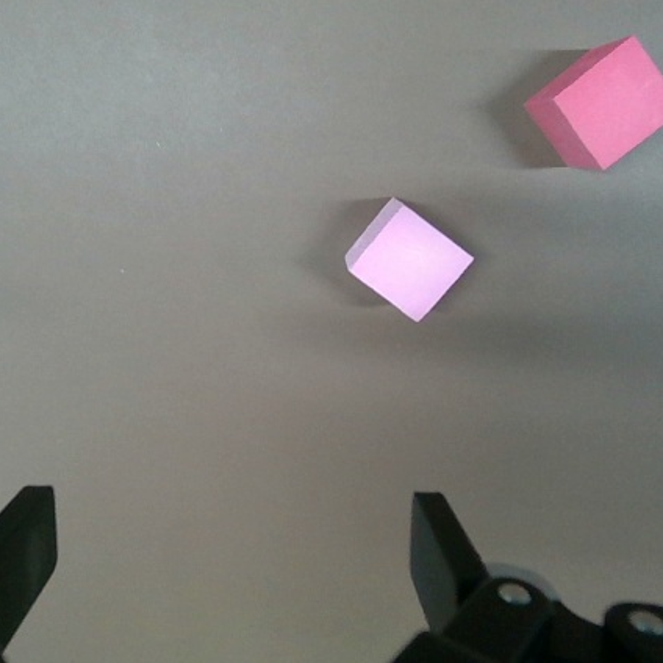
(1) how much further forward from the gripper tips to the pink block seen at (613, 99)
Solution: 23.9 centimeters
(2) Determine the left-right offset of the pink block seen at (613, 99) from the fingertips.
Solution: 23.0 centimeters to the right
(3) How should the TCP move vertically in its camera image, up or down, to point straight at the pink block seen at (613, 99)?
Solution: up
